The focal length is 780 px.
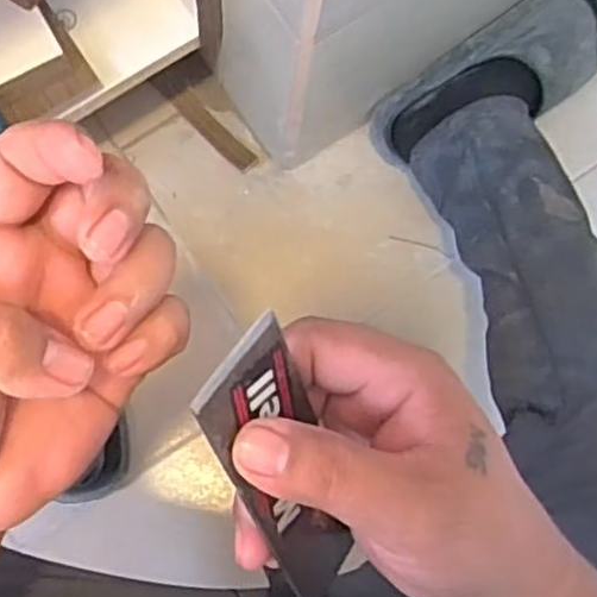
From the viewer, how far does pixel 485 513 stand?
9.68 inches

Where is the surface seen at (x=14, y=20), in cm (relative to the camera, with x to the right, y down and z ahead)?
(-24.5, -24.0, 66.1)

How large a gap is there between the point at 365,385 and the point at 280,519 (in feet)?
0.19

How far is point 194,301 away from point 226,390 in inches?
23.11

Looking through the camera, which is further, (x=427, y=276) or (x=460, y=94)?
(x=427, y=276)

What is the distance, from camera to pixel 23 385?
0.22 meters

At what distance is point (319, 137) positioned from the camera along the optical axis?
0.82m

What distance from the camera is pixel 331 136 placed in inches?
33.11

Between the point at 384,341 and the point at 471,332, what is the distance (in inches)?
22.85

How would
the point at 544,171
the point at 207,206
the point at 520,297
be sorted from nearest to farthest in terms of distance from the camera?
the point at 520,297
the point at 544,171
the point at 207,206

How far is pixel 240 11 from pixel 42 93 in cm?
18.8

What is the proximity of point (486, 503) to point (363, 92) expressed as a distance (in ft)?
1.94

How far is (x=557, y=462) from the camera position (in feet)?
1.69

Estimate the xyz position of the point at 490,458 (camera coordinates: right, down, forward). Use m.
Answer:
(0.062, 0.052, 0.260)

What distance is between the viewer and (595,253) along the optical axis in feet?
2.15

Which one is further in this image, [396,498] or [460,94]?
[460,94]

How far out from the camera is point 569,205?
69.7cm

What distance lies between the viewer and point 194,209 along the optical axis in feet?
2.75

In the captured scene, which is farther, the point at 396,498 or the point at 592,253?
the point at 592,253

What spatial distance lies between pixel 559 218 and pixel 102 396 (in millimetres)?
514

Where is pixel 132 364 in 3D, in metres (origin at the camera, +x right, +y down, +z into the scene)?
(-0.052, 0.021, 0.243)

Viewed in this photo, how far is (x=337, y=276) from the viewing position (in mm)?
812

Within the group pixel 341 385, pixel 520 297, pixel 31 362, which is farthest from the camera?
pixel 520 297
